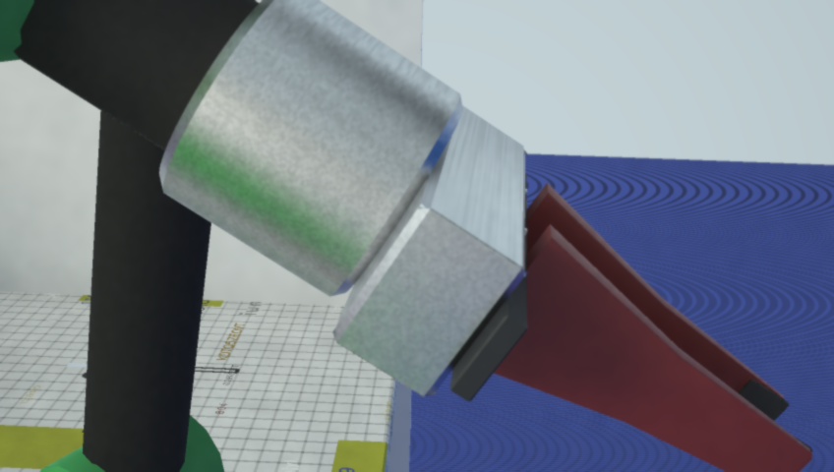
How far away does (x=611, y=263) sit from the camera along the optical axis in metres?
0.273

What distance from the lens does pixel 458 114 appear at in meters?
0.242

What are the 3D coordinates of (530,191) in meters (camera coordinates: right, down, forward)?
(0.500, -0.197, 4.028)

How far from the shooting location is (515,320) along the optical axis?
0.204 meters

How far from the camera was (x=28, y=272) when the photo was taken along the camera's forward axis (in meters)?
1.012

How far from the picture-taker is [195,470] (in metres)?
0.449

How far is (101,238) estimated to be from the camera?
0.377 metres

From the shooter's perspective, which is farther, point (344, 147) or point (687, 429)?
point (687, 429)

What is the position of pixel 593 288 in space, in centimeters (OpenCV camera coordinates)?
(4.6, 1.4, 23.8)

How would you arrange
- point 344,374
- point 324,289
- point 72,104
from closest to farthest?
point 324,289 < point 344,374 < point 72,104

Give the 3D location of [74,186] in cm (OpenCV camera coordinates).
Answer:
(-36.6, -5.3, 97.7)

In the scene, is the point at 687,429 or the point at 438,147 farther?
the point at 687,429

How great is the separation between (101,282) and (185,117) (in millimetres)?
183

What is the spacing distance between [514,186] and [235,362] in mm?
665

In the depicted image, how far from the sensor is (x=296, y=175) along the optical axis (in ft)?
0.735

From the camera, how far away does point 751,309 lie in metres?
2.851

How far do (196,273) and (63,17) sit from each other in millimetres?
179

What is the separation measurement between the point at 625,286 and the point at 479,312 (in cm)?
8.1

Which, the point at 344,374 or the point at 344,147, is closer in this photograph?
the point at 344,147

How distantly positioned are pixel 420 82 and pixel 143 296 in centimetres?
19.4

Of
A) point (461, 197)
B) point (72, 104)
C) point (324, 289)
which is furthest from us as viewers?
point (72, 104)

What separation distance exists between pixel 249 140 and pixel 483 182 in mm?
62

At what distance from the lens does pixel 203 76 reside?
0.753ft
